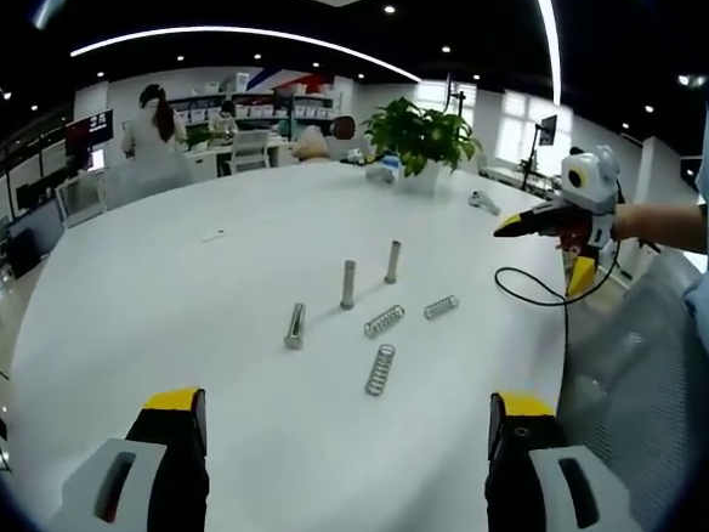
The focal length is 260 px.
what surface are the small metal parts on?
A white tabletop

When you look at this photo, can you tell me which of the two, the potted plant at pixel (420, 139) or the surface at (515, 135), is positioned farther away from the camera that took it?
The surface at (515, 135)

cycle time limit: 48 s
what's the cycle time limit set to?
48 s

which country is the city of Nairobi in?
Nairobi is in Kenya.

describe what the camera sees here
Three metal pins and three coil springs sit on a white table with a leafy potted plant, a person's arm with a yellow-tipped gripper at the right, and people working in an office behind.

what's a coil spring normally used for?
Storing energy or absorbing shock

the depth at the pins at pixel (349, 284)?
27.7 centimetres

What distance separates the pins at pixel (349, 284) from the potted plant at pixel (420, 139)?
65.3 centimetres

